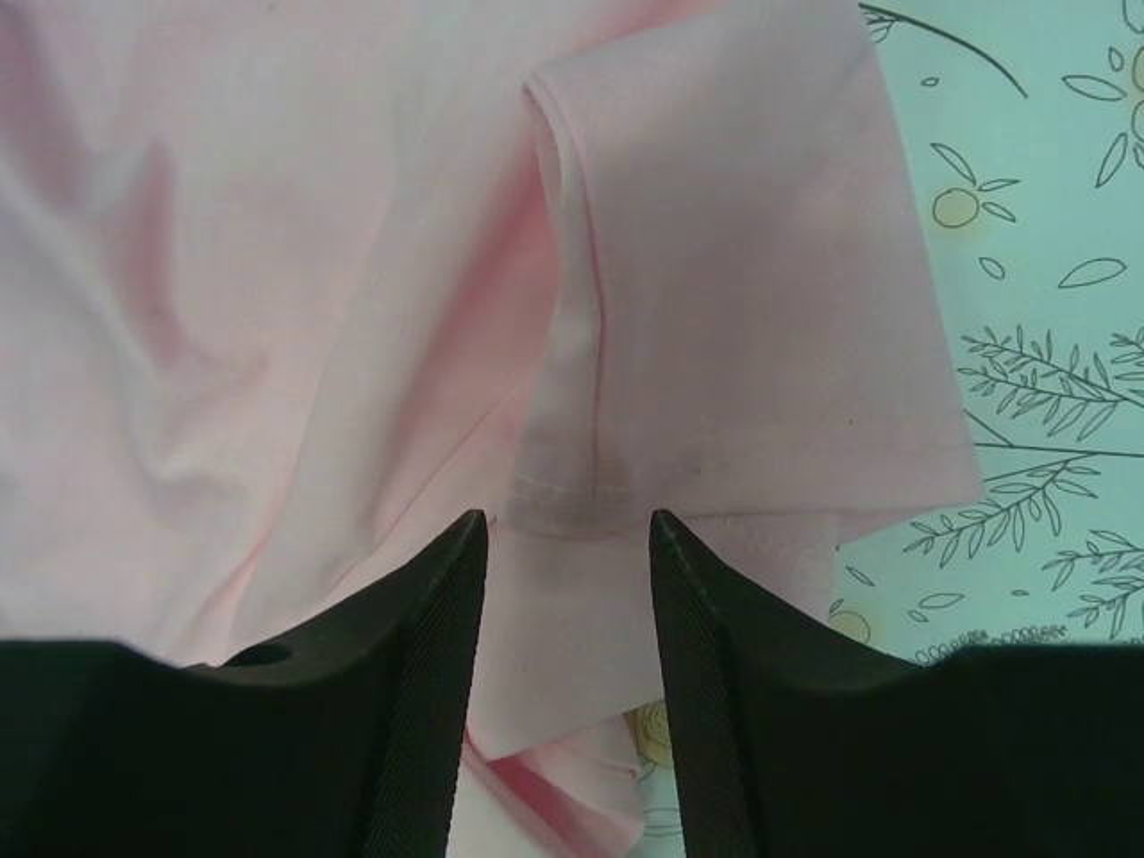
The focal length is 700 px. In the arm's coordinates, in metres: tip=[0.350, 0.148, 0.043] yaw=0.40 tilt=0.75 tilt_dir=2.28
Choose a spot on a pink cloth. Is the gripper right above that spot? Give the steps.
Pink cloth: pixel (363, 272)
Going straight down, the gripper lands at: (587, 506)
Gap right in the picture ≈ -0.055 m
Gap up in the picture ≈ 0.054 m
Picture right, in the arm's axes = (cos(yaw), sin(yaw)) = (cos(0.40), sin(0.40)) = (0.921, 0.389)
Picture up, in the arm's axes = (-sin(yaw), cos(yaw)) = (-0.389, 0.921)
Move = gap right × picture right + gap up × picture up = -0.055 × (0.921, 0.389) + 0.054 × (-0.389, 0.921) = (-0.072, 0.028) m
Target = tip + move = (0.350, 0.148) + (-0.072, 0.028) = (0.278, 0.176) m
Distance to move = √((-0.072)² + 0.028²) = 0.077 m
Lined up (within 0.02 m)? 0.077 ≥ 0.02, so no
